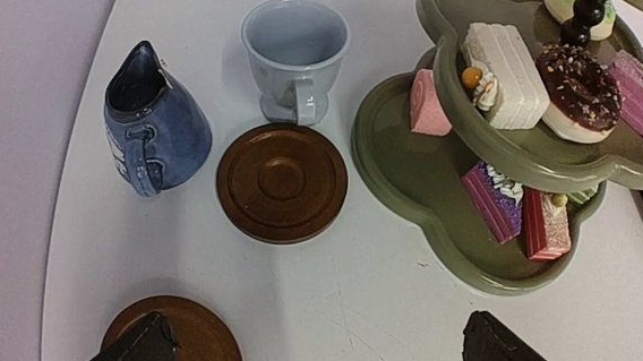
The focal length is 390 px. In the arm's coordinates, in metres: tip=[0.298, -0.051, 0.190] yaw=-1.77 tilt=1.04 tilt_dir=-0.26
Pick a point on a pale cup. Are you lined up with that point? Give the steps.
Pale cup: at (296, 48)
Where the gripper would land, going straight down: (295, 355)
Error right in the picture ~ -0.011 m
Error up in the picture ~ 0.248 m
Picture right, in the arm's axes = (cos(yaw), sin(yaw)) = (cos(-1.77), sin(-1.77)) = (-0.198, -0.980)
Picture up, in the arm's axes = (-sin(yaw), cos(yaw)) = (0.980, -0.198)
Move = error right * picture right + error up * picture up = -0.011 * (-0.198, -0.980) + 0.248 * (0.980, -0.198) = (0.245, -0.038) m
Goal = tip + move = (0.298, -0.051) + (0.245, -0.038) = (0.543, -0.089) m
Distance to move = sqrt(0.245**2 + (-0.038)**2) = 0.248 m
Lined up (within 0.02 m)? 0.248 >= 0.02, so no
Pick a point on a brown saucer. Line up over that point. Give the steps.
Brown saucer: at (203, 359)
Where the gripper would land, going straight down: (295, 355)
Error right in the picture ~ -0.067 m
Error up in the picture ~ -0.008 m
Picture right, in the arm's axes = (cos(yaw), sin(yaw)) = (cos(-1.77), sin(-1.77)) = (-0.198, -0.980)
Picture up, in the arm's axes = (-sin(yaw), cos(yaw)) = (0.980, -0.198)
Move = error right * picture right + error up * picture up = -0.067 * (-0.198, -0.980) + (-0.008) * (0.980, -0.198) = (0.005, 0.067) m
Goal = tip + move = (0.298, -0.051) + (0.005, 0.067) = (0.303, 0.016) m
Distance to move = sqrt(0.005**2 + 0.067**2) = 0.067 m
Lined up before the move (within 0.02 m)? 0.067 >= 0.02, so no
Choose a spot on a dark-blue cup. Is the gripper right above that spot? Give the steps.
Dark-blue cup: at (152, 117)
Where the gripper would land, going straight down: (295, 355)
Error right in the picture ~ -0.113 m
Error up in the picture ~ 0.149 m
Picture right, in the arm's axes = (cos(yaw), sin(yaw)) = (cos(-1.77), sin(-1.77)) = (-0.198, -0.980)
Picture up, in the arm's axes = (-sin(yaw), cos(yaw)) = (0.980, -0.198)
Move = error right * picture right + error up * picture up = -0.113 * (-0.198, -0.980) + 0.149 * (0.980, -0.198) = (0.168, 0.081) m
Goal = tip + move = (0.298, -0.051) + (0.168, 0.081) = (0.466, 0.030) m
Distance to move = sqrt(0.168**2 + 0.081**2) = 0.187 m
Lined up (within 0.02 m)? 0.187 >= 0.02, so no
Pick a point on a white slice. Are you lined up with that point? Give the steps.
White slice: at (507, 75)
Where the gripper would land, going straight down: (295, 355)
Error right in the picture ~ 0.106 m
Error up in the picture ~ 0.132 m
Picture right, in the arm's axes = (cos(yaw), sin(yaw)) = (cos(-1.77), sin(-1.77)) = (-0.198, -0.980)
Picture up, in the arm's axes = (-sin(yaw), cos(yaw)) = (0.980, -0.198)
Move = error right * picture right + error up * picture up = 0.106 * (-0.198, -0.980) + 0.132 * (0.980, -0.198) = (0.108, -0.130) m
Goal = tip + move = (0.298, -0.051) + (0.108, -0.130) = (0.406, -0.181) m
Distance to move = sqrt(0.108**2 + (-0.130)**2) = 0.169 m
Lined up (within 0.02 m)? 0.169 >= 0.02, so no
